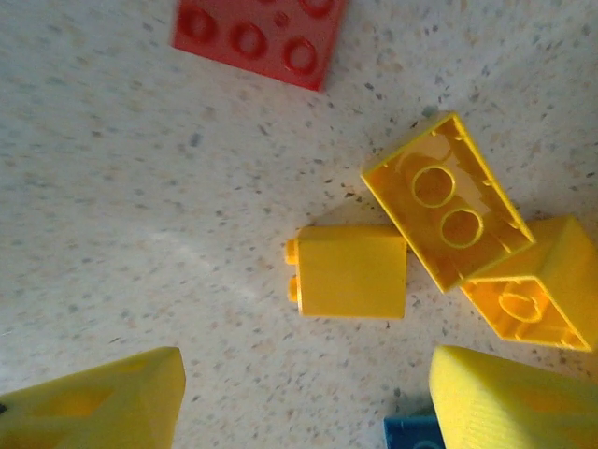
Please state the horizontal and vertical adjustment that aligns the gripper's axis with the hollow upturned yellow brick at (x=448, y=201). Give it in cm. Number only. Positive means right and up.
(4, 3)
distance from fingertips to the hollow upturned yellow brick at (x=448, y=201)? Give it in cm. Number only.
6
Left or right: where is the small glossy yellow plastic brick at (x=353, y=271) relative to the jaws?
right
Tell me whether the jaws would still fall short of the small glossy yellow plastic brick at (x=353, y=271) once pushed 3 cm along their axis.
yes
